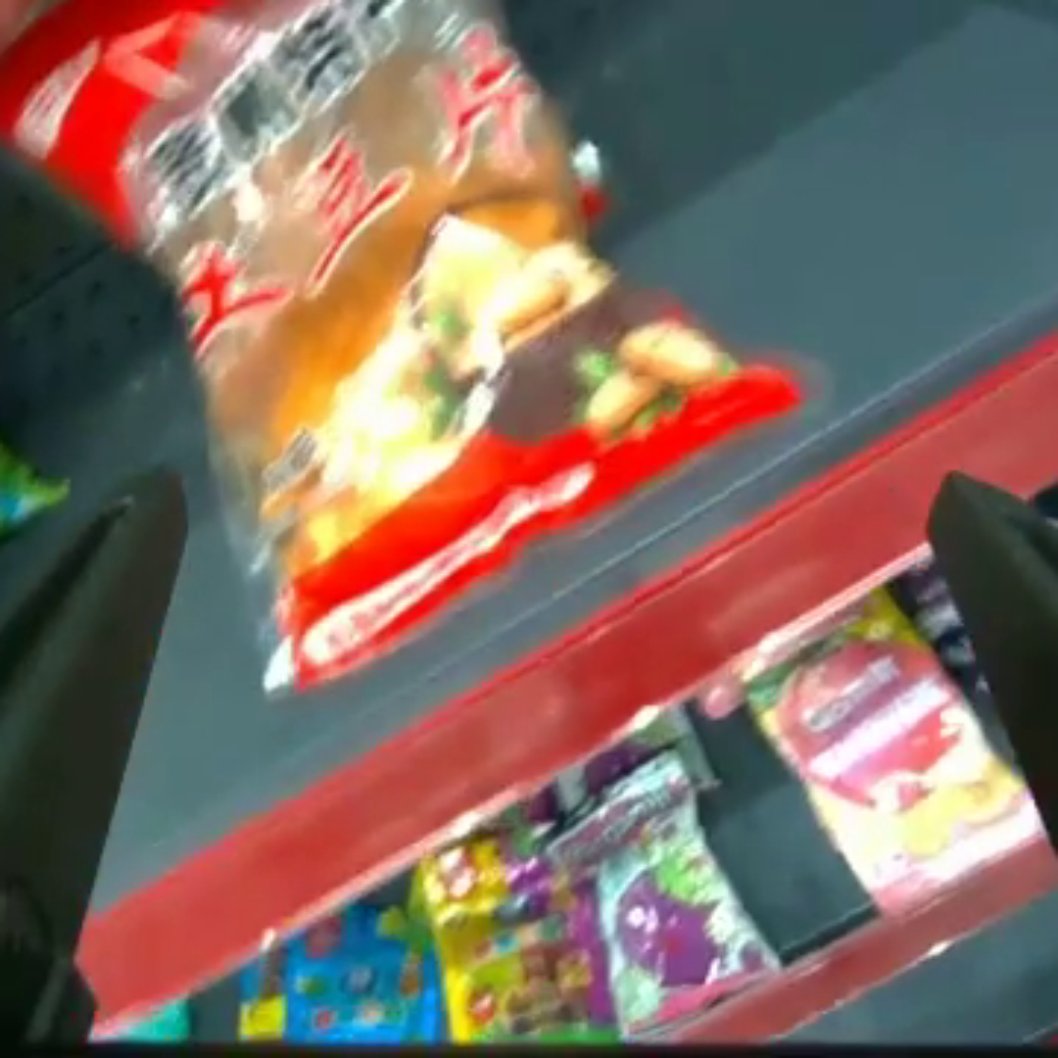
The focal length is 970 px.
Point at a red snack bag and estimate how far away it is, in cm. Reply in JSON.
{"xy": [868, 721], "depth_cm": 60.4}
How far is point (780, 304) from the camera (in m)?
0.313
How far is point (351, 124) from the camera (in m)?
0.301
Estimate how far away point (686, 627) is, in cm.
27.8
